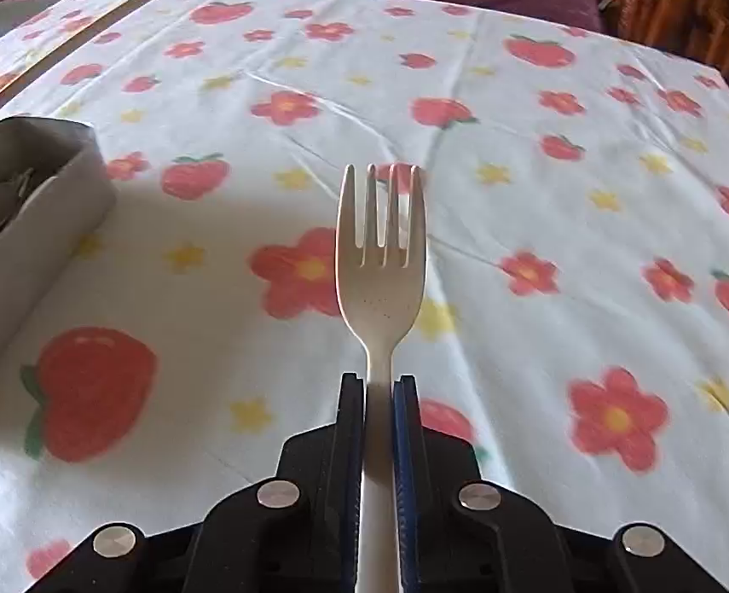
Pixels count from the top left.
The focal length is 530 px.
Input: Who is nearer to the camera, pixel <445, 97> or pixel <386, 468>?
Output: Pixel <386, 468>.
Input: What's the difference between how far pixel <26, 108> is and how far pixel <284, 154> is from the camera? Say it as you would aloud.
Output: Sixty-six millimetres.
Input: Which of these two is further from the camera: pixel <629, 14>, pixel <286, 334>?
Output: Pixel <629, 14>.
